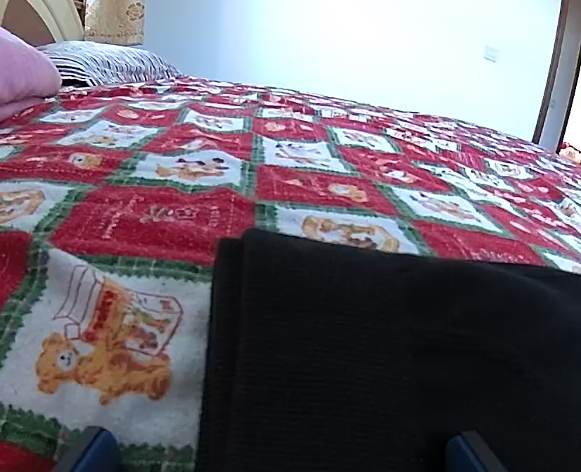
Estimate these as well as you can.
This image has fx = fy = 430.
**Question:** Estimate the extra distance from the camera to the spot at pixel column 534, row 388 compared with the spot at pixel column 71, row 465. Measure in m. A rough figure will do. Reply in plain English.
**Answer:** Behind the spot at pixel column 71, row 465, at a greater camera distance, sits the spot at pixel column 534, row 388, by 0.04 metres.

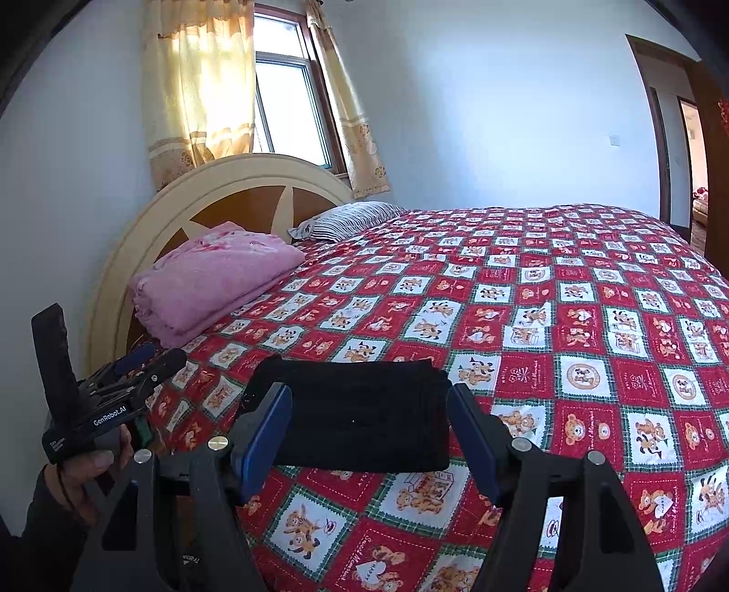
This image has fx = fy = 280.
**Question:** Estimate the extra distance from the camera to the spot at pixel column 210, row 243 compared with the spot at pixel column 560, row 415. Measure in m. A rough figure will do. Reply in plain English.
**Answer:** Behind the spot at pixel column 560, row 415, at a greater camera distance, sits the spot at pixel column 210, row 243, by 0.58 metres.

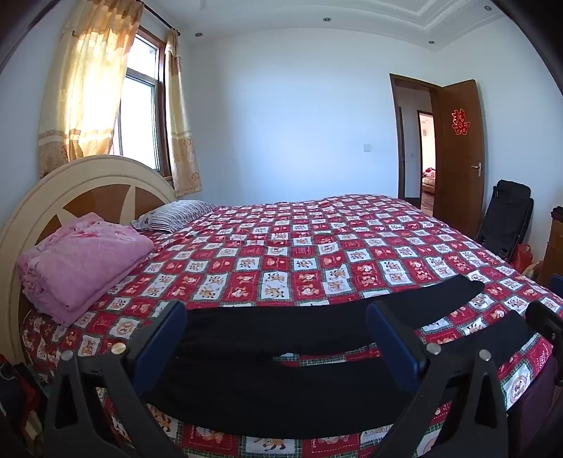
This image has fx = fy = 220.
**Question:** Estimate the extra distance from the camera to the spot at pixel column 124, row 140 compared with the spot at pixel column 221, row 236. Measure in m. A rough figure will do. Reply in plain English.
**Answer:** Behind the spot at pixel column 221, row 236, at a greater camera distance, sits the spot at pixel column 124, row 140, by 0.21 metres.

